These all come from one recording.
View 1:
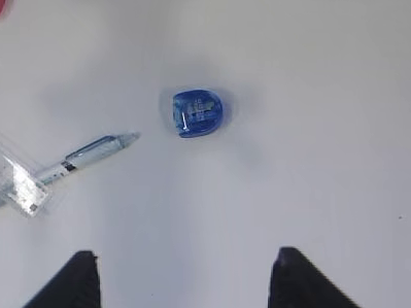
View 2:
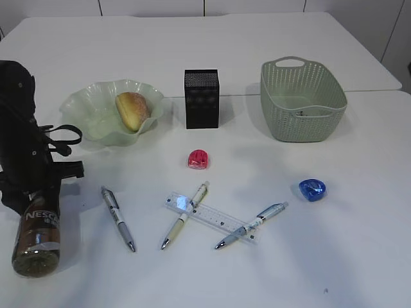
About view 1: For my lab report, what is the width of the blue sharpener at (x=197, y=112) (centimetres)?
Approximately 4.1 centimeters
